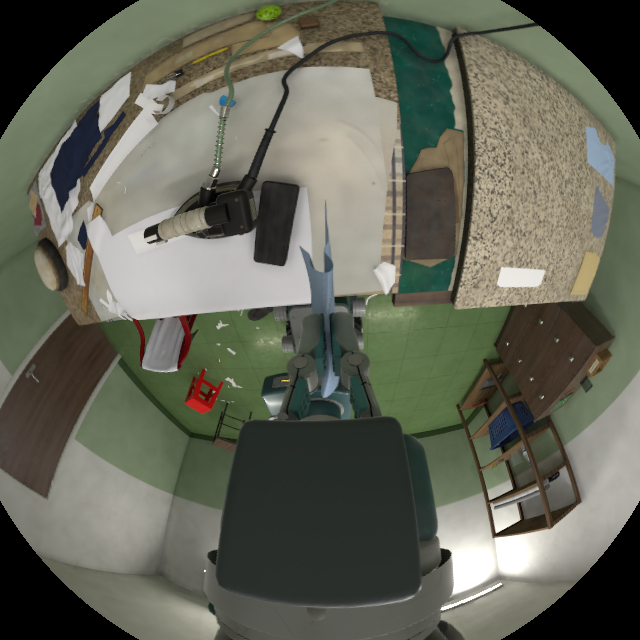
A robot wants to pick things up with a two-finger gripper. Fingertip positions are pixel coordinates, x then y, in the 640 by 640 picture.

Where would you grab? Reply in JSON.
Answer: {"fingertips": [[252, 19], [286, 10]]}

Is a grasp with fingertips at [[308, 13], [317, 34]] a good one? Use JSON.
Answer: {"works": false, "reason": "blocked"}

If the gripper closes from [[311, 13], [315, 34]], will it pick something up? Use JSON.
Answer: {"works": false, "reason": "blocked"}

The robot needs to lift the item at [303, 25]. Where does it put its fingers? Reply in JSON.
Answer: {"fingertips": [[291, 28], [327, 21]]}

